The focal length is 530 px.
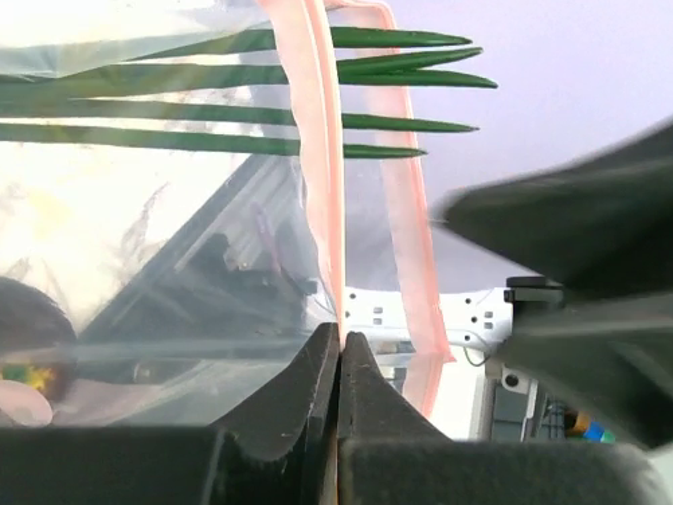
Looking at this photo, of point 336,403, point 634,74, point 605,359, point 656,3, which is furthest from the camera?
point 634,74

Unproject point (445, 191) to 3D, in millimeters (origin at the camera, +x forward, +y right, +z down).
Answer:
(728, 151, -84)

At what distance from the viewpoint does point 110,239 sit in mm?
191

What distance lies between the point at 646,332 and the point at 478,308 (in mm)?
361

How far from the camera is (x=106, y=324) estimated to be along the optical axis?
0.189 metres

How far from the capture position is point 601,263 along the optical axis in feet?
0.655

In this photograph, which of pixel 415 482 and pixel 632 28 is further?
pixel 632 28

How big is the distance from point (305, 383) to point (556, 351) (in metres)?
0.073

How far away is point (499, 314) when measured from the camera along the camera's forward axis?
1.590 feet

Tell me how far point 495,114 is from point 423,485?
26.58 inches

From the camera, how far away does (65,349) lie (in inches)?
7.44

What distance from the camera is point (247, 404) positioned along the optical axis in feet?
0.293

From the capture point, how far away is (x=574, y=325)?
0.131 metres

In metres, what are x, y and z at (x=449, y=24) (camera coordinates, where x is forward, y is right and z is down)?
(0.606, 0.129, -0.260)

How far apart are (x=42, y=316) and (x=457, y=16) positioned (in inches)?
21.88

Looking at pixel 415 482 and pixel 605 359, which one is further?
pixel 605 359

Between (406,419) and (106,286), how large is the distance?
0.471ft

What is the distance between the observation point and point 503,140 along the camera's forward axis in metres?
0.666

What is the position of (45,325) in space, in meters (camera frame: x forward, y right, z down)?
(0.192, -0.105, 0.026)

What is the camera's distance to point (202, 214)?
0.185m

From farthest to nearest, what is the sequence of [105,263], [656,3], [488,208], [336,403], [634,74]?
[634,74] → [656,3] → [105,263] → [488,208] → [336,403]

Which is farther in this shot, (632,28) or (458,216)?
(632,28)
